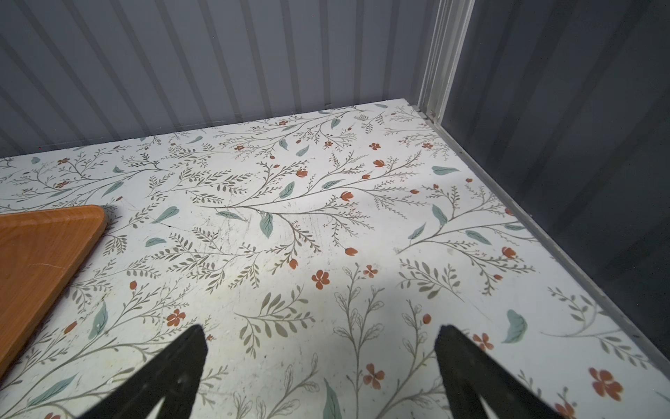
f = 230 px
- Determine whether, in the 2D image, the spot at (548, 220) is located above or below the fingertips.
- above
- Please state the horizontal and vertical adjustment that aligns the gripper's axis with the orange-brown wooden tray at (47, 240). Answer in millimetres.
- 304 millimetres left, 58 millimetres down
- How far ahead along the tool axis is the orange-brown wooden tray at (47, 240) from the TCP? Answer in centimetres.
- 14.7 centimetres
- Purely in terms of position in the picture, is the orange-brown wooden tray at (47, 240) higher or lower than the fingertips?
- higher
